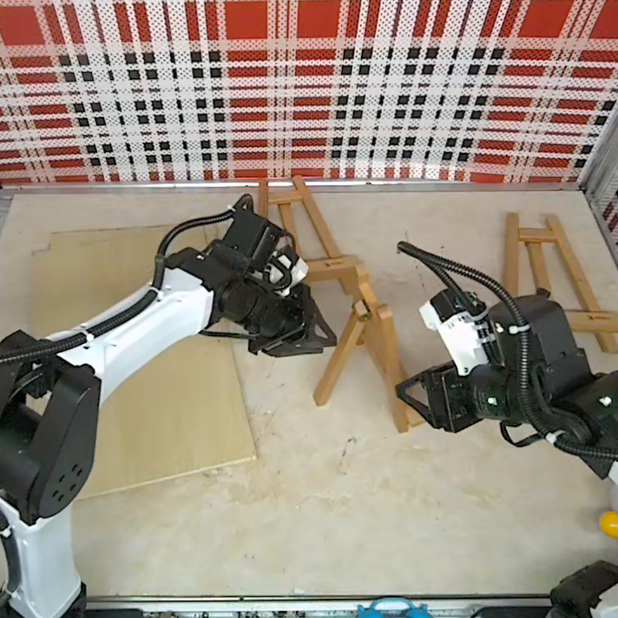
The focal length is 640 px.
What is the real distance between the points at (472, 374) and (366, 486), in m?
0.28
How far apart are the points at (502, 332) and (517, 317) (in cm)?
3.1
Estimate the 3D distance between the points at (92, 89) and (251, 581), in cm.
81.5
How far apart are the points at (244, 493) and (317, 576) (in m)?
0.14
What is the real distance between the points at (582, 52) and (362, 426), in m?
0.71
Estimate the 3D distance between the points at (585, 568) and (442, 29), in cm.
78.3
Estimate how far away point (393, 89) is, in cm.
113.0
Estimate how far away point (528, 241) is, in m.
1.13
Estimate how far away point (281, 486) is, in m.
0.87
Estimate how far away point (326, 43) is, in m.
1.05
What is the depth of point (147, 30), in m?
1.03
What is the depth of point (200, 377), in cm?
95.0
